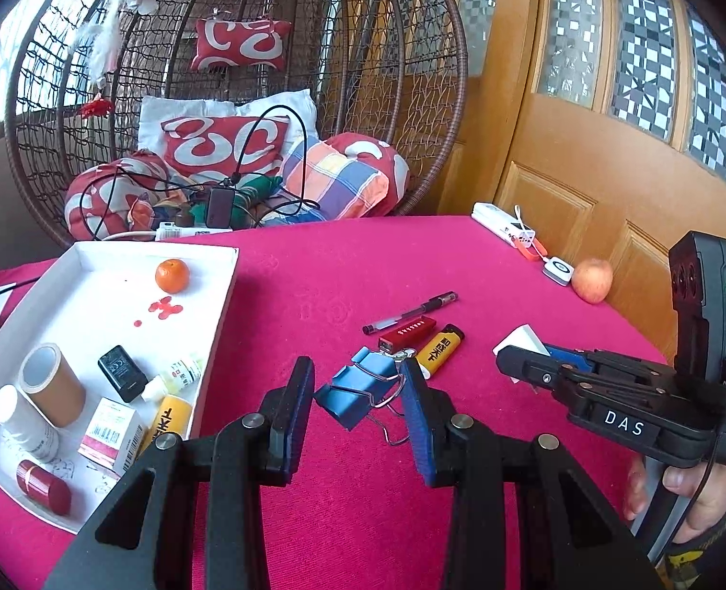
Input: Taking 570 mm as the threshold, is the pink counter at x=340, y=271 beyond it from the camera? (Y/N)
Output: N
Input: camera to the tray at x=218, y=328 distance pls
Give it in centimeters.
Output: Roughly 21.8 cm from the viewpoint.
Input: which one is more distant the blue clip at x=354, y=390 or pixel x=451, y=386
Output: My answer is pixel x=451, y=386.
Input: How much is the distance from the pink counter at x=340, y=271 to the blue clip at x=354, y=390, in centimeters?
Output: ~27.2 cm
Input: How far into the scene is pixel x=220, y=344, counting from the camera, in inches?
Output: I'd estimate 9.6 in.
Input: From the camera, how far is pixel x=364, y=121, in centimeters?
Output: About 77.1 cm.
